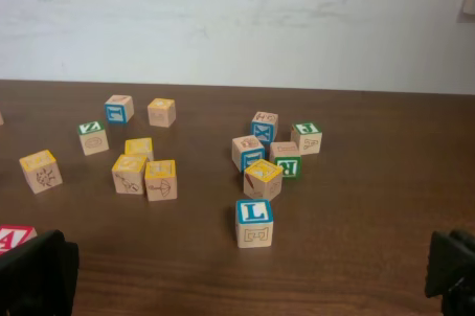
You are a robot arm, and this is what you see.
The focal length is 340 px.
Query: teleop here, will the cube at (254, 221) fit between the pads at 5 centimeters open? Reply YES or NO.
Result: YES
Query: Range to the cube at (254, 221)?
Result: approx. 29.3 centimeters
